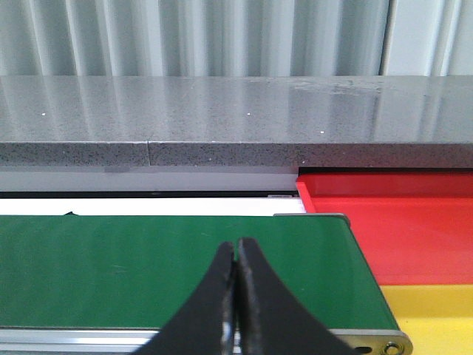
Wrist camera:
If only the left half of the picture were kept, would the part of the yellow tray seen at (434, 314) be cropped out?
yes
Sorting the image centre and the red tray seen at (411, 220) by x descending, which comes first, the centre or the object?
the object
